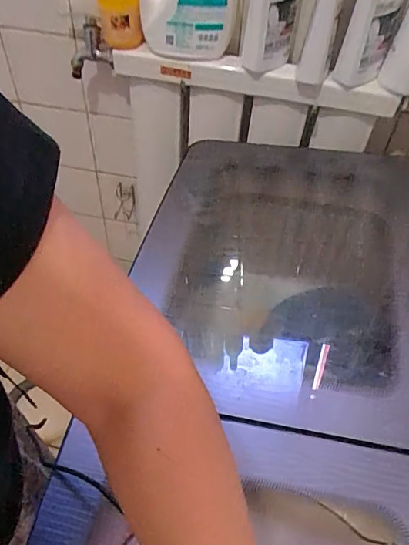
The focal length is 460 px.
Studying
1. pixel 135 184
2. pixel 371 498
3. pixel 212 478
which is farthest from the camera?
pixel 135 184

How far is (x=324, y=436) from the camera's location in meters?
0.469

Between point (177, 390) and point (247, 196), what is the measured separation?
73.5 centimetres

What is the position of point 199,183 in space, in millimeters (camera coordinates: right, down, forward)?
(-13, -201, 1058)

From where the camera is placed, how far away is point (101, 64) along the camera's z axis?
0.940m

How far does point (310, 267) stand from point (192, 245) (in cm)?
32.4

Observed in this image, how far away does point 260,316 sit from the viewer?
1.251m

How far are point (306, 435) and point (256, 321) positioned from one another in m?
0.805

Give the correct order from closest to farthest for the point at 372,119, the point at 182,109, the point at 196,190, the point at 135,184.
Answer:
the point at 372,119 → the point at 182,109 → the point at 196,190 → the point at 135,184

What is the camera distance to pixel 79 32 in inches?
36.35

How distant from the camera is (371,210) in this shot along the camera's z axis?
83.6cm

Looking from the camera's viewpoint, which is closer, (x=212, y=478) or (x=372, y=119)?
(x=212, y=478)

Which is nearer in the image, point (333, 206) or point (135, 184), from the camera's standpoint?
point (333, 206)

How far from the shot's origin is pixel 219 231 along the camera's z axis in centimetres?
111.8

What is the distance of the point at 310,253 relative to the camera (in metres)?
1.015

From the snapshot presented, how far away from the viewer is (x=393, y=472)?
0.450m

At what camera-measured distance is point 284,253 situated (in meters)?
1.050

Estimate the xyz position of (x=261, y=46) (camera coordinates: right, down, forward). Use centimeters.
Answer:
(10.0, -40.0, 84.4)

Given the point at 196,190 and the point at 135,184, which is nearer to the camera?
the point at 196,190

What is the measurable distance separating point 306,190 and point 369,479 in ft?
1.774

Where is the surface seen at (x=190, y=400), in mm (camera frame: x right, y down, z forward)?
(-8, 77, 274)

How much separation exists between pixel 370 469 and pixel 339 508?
0.163 feet

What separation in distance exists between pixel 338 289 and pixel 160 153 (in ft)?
1.676
